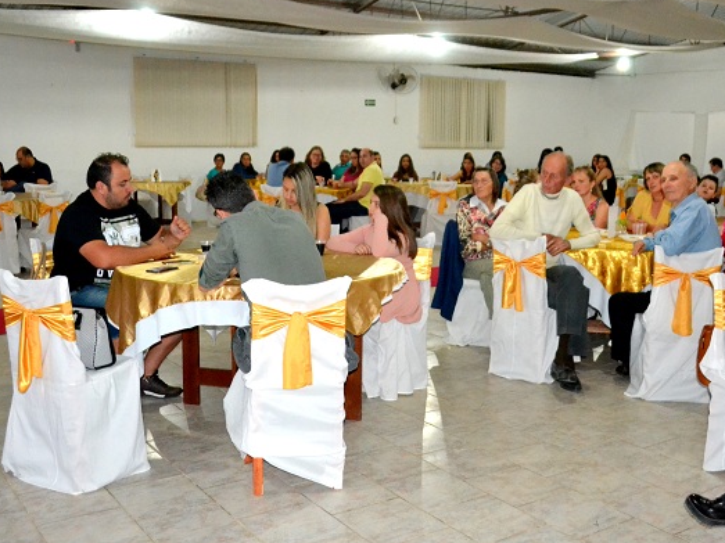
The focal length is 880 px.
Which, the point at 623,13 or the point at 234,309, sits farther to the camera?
the point at 623,13

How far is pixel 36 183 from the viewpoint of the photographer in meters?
10.3

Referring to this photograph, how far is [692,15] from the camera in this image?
31.0 ft

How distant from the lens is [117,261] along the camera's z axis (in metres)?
3.97

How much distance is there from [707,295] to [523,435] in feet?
4.34

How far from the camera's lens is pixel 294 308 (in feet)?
10.8

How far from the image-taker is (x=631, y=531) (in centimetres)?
311

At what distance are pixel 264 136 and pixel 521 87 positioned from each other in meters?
6.30

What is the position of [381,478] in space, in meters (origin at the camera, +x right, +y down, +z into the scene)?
(0.08, 0.85, 3.61)

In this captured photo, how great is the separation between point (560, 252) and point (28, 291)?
2.96 m

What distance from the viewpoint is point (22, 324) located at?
3.36 metres

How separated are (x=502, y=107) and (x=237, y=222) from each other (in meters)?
15.7

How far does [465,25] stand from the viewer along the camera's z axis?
31.5 ft

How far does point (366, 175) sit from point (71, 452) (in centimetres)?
680

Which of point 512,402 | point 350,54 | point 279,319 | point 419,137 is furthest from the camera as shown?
point 419,137

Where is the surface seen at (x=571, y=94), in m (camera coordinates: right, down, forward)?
(4.72, -3.98, 19.58)

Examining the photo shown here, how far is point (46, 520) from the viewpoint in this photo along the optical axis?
3.22 m

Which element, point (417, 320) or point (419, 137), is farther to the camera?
point (419, 137)

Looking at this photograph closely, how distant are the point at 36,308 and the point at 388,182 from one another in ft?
29.4

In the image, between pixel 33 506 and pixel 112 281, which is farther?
pixel 112 281

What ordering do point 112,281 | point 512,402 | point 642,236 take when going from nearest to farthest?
point 112,281
point 512,402
point 642,236

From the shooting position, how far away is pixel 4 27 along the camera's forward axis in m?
9.36

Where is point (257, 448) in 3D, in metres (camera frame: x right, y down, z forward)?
(-0.40, 0.68, 3.39)
